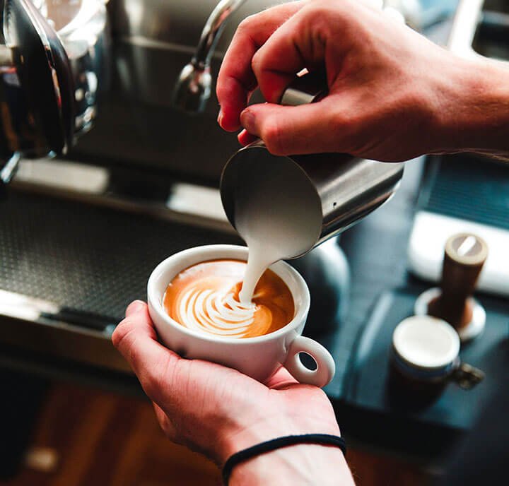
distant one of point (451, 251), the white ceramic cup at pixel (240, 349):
Point (451, 251).
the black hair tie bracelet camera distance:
53 centimetres.
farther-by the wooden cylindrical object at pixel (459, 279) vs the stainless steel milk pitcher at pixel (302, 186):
16 centimetres.
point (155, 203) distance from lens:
77 centimetres.
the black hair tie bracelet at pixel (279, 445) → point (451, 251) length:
24 centimetres.
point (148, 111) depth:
75 centimetres.
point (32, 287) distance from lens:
69 centimetres.
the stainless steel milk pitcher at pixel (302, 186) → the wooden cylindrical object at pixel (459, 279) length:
21 centimetres.
